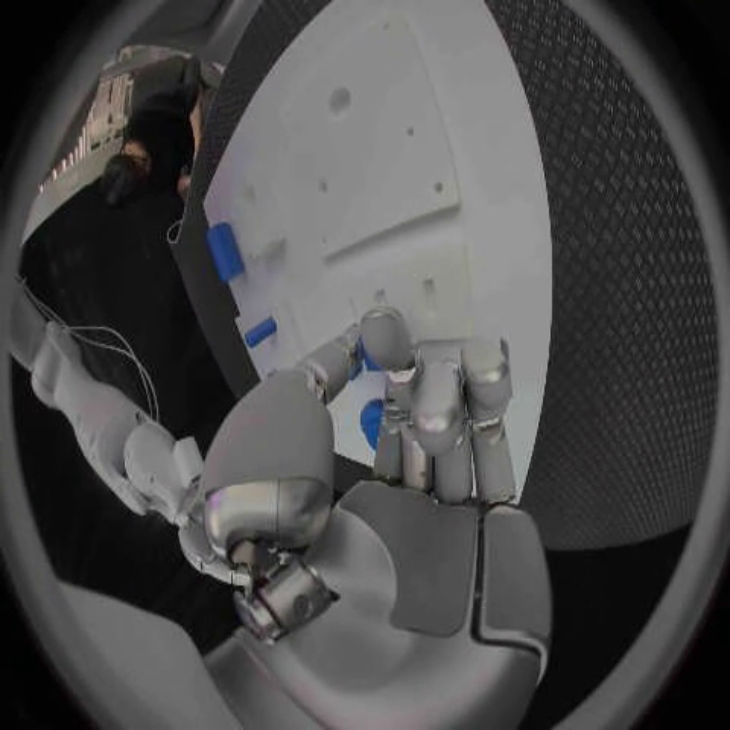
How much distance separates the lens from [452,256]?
0.108m

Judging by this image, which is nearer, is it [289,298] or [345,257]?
[345,257]

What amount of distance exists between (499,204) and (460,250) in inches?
1.27

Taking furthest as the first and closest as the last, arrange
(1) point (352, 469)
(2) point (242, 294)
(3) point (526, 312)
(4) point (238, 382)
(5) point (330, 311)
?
1. (4) point (238, 382)
2. (1) point (352, 469)
3. (2) point (242, 294)
4. (5) point (330, 311)
5. (3) point (526, 312)

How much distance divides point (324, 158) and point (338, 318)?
105 mm

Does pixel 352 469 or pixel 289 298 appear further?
pixel 352 469

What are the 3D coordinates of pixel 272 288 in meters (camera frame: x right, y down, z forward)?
(-0.109, -0.072, 0.218)

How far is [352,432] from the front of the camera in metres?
0.265

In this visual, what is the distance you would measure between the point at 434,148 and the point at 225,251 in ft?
0.801

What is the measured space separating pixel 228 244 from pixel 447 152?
0.823 feet

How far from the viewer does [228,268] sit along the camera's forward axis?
21.3 centimetres

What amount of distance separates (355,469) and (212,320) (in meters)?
0.419

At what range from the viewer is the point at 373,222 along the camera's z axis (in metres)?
0.122

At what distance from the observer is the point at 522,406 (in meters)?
0.128

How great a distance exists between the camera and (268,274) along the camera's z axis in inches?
8.36

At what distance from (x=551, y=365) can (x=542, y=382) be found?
0.038ft

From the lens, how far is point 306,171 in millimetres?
129

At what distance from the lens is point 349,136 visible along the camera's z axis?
102mm

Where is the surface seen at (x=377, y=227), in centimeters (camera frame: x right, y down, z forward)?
(0.7, -7.2, 12.2)

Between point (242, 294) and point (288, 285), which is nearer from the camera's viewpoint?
point (288, 285)

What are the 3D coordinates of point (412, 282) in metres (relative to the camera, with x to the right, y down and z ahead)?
(0.030, -0.043, 0.127)

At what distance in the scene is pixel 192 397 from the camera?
0.565 metres

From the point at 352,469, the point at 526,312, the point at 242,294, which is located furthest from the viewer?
the point at 352,469
